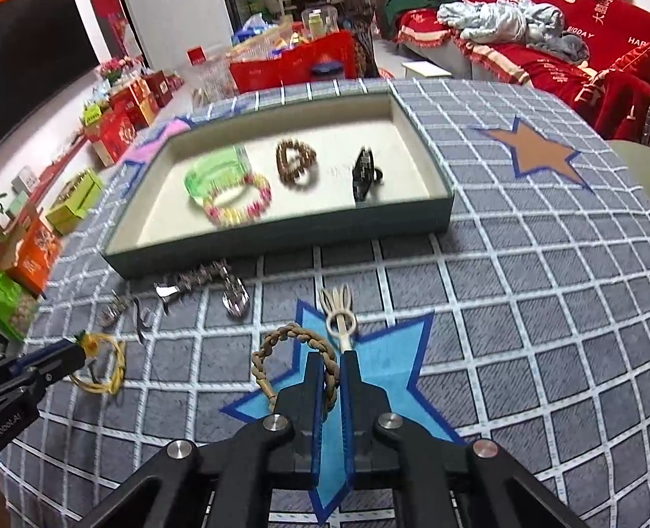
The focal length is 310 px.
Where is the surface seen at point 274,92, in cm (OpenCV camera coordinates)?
(-8.4, -28.9, 45.8)

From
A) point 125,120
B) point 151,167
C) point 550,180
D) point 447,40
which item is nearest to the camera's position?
point 550,180

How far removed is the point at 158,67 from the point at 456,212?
5134 mm

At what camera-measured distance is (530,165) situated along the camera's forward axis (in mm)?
268

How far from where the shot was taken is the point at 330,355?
13.3 cm

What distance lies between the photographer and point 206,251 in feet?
0.74

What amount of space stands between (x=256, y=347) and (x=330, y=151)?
0.700ft

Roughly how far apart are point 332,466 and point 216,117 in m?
0.49

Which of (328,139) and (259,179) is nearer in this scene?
(259,179)

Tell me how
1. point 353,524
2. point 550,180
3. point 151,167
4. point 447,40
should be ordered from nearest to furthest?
1. point 353,524
2. point 550,180
3. point 151,167
4. point 447,40

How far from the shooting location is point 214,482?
0.06 meters

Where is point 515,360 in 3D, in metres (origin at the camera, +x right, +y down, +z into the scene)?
(0.116, 0.057, 0.156)

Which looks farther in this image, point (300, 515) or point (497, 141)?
point (497, 141)

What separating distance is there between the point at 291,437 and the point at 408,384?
106 millimetres

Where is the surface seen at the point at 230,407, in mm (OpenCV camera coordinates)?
(-57, 85, 166)

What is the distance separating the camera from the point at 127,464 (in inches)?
5.63

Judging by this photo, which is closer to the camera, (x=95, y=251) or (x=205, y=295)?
(x=205, y=295)

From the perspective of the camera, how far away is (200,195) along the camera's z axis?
0.29 metres

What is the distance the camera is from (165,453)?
0.06m

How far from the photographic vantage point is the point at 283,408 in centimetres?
8.5

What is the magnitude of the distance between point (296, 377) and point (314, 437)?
4.06 inches

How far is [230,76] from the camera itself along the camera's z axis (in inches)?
29.31

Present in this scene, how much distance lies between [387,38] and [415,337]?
9.372 feet
